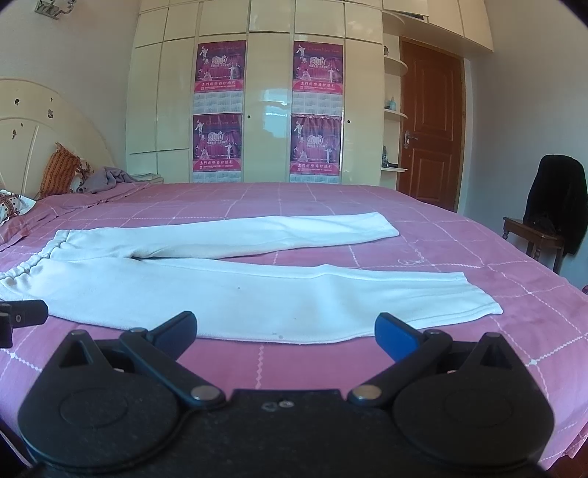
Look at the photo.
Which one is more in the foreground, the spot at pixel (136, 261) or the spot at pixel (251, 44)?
The closer one is the spot at pixel (136, 261).

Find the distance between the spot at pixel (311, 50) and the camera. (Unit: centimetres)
About 175 cm from the camera.

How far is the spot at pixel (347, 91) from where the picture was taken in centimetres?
About 189 cm from the camera.

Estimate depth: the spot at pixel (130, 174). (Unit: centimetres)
Around 201 cm.

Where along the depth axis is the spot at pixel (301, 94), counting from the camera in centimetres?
Approximately 189 cm.

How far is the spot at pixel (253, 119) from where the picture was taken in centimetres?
About 194 cm.

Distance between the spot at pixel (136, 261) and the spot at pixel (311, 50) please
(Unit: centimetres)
Roughly 212 cm in a straight line.

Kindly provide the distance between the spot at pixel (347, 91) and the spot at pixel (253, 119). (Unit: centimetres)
Around 78 cm, point to point.

